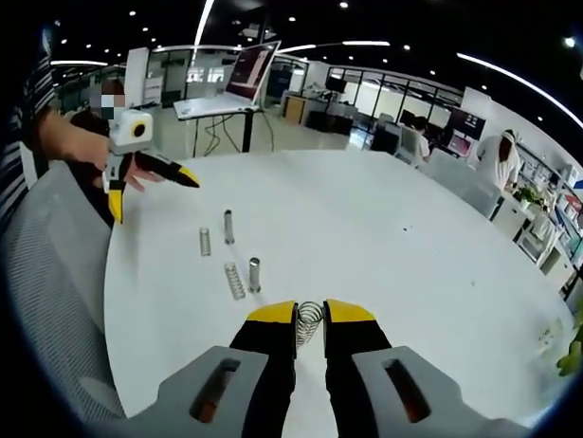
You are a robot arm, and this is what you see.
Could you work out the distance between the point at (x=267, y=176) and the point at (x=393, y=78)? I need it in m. The distance of the point at (x=267, y=176) from the point at (x=393, y=78) is about 5.871 m.
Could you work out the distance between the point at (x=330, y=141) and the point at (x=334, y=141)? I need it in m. The distance of the point at (x=330, y=141) from the point at (x=334, y=141) is about 0.121 m.
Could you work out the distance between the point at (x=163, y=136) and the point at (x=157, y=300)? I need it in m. The distance of the point at (x=163, y=136) from the point at (x=157, y=300) is about 3.583 m.
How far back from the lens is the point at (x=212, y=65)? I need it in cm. The point at (x=212, y=65) is at a depth of 372.6 cm.
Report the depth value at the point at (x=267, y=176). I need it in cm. Measured from the camera, the point at (x=267, y=176) is 51.2 cm away.
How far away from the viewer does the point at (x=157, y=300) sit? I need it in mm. The point at (x=157, y=300) is at a depth of 201 mm.
